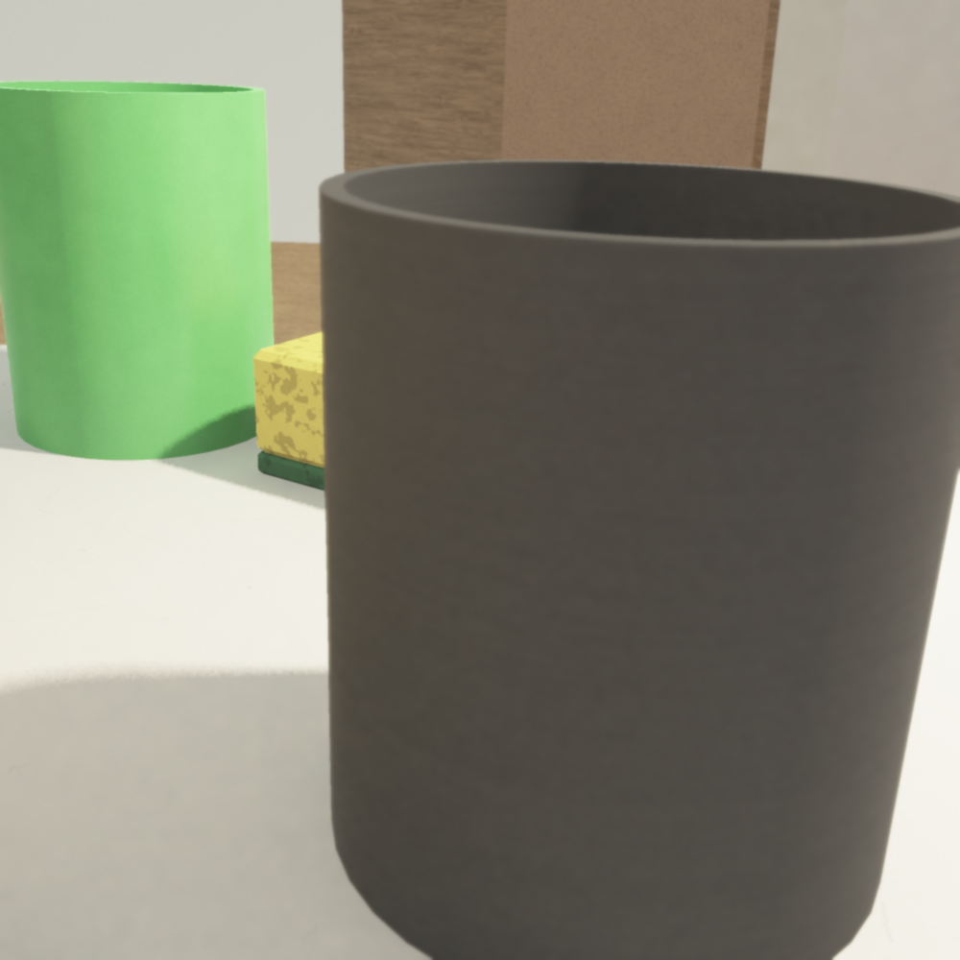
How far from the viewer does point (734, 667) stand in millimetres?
125

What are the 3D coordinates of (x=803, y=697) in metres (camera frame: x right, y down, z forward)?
(0.036, 0.025, 0.129)

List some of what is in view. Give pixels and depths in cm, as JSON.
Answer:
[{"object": "mug", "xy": [630, 547], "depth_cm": 11.9}]

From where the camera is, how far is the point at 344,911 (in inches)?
6.18

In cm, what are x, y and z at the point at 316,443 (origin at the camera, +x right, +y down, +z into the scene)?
(-4.3, -1.0, 29.9)

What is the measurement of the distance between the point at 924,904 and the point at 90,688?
14.4cm

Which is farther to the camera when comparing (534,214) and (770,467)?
(534,214)

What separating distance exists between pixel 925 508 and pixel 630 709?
0.041 metres

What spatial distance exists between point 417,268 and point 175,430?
0.218 meters

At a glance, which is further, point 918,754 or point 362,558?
point 918,754

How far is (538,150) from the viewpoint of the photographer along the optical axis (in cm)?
133.5

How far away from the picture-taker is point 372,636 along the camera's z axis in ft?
0.464

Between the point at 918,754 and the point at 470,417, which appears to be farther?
the point at 918,754

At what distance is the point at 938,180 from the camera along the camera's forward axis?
80.43 inches

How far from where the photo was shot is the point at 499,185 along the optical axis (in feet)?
0.594

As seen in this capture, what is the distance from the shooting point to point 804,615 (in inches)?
4.91

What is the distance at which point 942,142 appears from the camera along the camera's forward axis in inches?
79.53

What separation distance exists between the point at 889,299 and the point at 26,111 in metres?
0.248
